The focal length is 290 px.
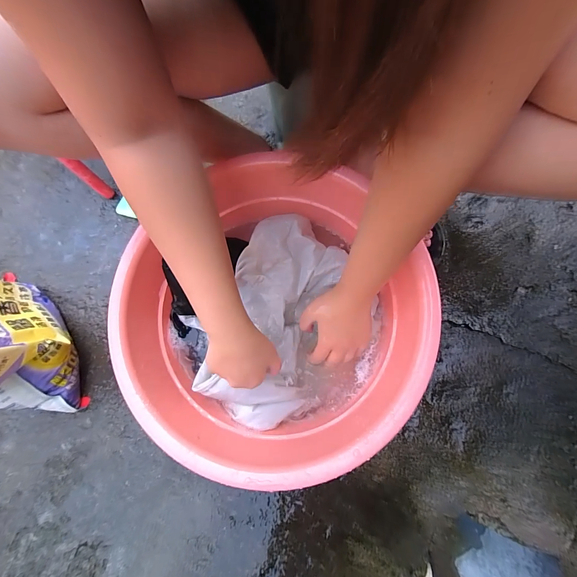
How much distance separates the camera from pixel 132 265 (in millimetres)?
441

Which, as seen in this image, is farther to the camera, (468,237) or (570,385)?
(468,237)

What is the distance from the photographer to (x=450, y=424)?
47.5 centimetres

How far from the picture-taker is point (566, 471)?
0.420 metres

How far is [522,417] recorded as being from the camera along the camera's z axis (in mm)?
446

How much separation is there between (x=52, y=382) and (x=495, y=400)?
0.717 metres

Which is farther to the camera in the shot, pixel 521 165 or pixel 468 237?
pixel 468 237

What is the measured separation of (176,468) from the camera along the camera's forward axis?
1.646 feet

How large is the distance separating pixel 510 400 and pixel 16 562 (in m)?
0.807

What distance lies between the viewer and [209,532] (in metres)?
0.472

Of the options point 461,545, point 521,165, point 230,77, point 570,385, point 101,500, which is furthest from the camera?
point 461,545

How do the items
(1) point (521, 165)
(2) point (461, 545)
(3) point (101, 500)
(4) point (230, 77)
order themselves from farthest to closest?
1. (2) point (461, 545)
2. (3) point (101, 500)
3. (4) point (230, 77)
4. (1) point (521, 165)

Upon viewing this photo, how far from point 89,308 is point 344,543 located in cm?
61.5

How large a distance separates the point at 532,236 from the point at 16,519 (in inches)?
37.97

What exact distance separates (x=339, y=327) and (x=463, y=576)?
21.39 inches

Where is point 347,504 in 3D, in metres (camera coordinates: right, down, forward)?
(0.099, 0.360, 0.486)

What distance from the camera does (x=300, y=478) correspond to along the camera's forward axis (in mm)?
351

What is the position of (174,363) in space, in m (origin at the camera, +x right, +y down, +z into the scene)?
(-0.187, 0.124, 0.481)

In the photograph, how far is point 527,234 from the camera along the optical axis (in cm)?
48.8

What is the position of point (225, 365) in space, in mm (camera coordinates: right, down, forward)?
(-74, 91, 346)

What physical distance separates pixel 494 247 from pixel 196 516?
672mm

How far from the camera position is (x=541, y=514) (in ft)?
1.363
